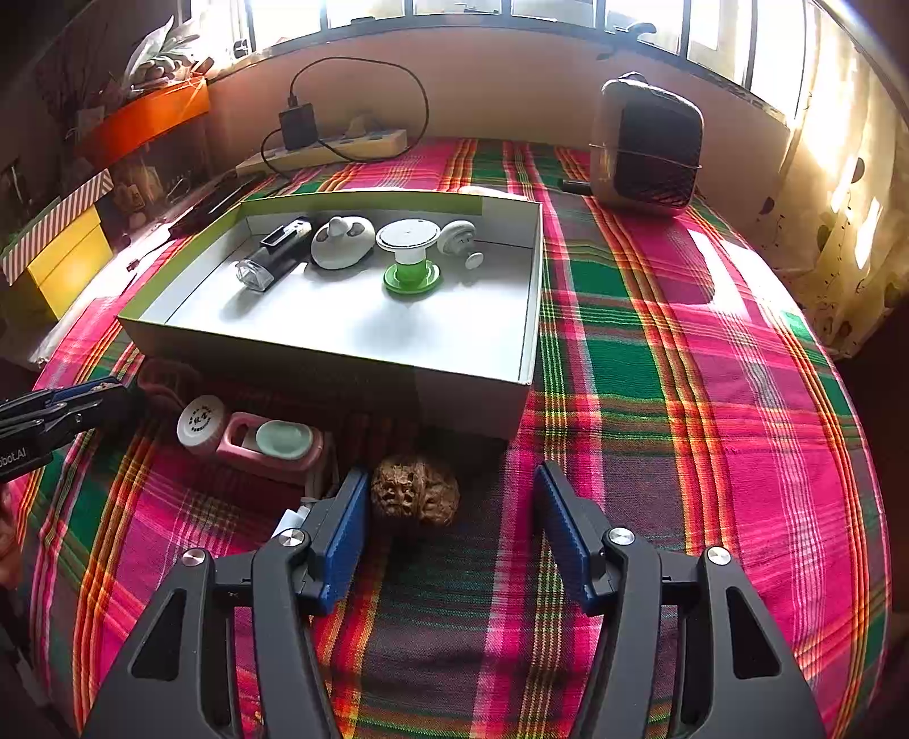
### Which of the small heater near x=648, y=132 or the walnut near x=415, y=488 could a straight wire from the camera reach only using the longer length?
The small heater.

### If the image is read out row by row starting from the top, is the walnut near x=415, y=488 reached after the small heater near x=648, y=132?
Yes.

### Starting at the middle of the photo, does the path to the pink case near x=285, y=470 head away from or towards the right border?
Away from.

